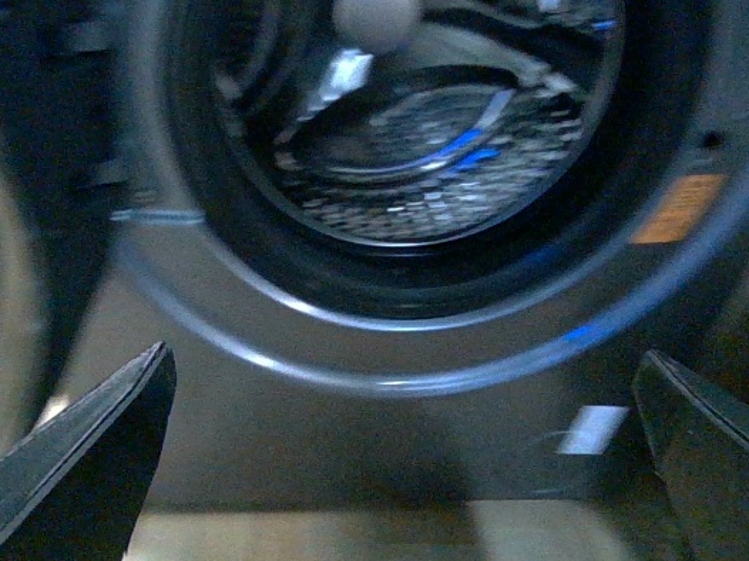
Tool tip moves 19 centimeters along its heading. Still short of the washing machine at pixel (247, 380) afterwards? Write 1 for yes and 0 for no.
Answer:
1
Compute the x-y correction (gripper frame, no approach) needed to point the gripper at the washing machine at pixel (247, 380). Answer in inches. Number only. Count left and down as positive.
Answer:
(3.9, 11.4)
